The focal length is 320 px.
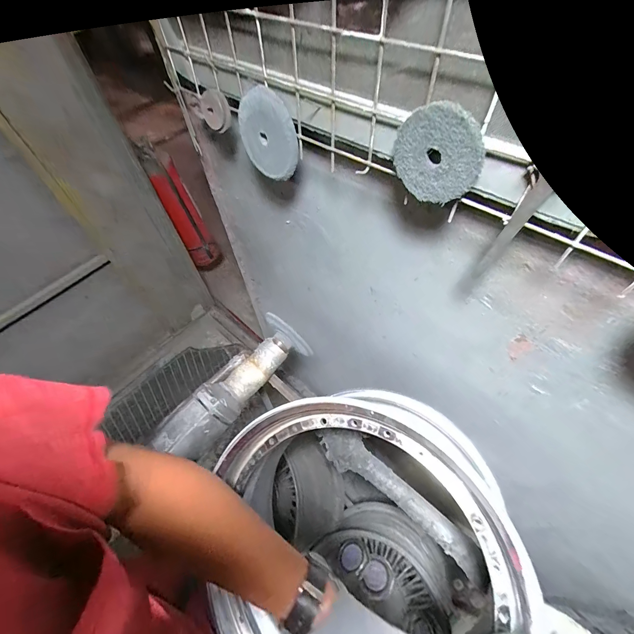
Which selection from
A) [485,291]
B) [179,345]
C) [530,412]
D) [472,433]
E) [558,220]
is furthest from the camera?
[179,345]

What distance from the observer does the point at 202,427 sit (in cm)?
56.5

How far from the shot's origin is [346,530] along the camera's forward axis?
853mm

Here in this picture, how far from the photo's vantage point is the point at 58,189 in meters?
1.028

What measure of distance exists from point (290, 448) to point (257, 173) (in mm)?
734

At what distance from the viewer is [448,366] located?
607 mm

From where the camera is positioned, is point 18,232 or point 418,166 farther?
point 18,232

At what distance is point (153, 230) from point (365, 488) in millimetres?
1297

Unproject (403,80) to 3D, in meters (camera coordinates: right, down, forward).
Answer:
(0.083, -0.226, 0.301)

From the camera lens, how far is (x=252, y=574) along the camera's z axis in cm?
29.6

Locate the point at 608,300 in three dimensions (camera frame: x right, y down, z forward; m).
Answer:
(0.314, -0.018, 0.340)

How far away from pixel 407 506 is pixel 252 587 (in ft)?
1.076

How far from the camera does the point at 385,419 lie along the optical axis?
1.287ft

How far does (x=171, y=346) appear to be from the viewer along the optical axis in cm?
151.1

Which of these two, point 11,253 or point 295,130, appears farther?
point 11,253

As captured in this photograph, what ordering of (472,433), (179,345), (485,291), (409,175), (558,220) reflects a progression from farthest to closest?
1. (179,345)
2. (472,433)
3. (485,291)
4. (409,175)
5. (558,220)

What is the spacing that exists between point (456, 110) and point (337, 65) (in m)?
0.145

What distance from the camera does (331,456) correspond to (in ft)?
1.984

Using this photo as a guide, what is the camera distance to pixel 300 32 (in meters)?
0.338

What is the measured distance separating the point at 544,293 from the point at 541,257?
52 millimetres

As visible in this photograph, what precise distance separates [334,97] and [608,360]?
1.470 ft

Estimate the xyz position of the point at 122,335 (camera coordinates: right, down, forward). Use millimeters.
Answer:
(-874, 85, 1416)
